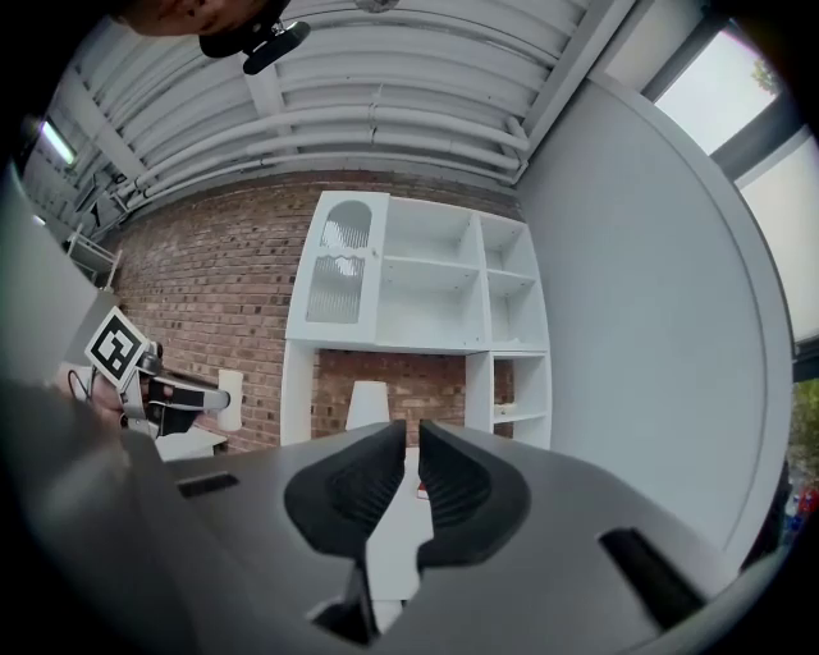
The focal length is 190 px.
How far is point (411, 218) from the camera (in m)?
0.872
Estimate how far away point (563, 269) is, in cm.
95.2
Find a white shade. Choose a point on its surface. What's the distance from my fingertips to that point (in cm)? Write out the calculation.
Where the fingertips would meet: pixel (400, 417), depth ≈ 10.7 cm
White shade: pixel (367, 406), depth ≈ 61.6 cm
Forward = object depth - fingertip depth = 61.6 - 10.7 = 50.9 cm
Right of the fingertips ≈ -14.4 cm
Down from the fingertips ≈ 21.6 cm
Straight-line distance = sqrt(forward^2 + right^2 + down^2) = sqrt(50.9^2 + (-14.4)^2 + 21.6^2) = 57.1 cm
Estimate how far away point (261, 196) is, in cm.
103.7
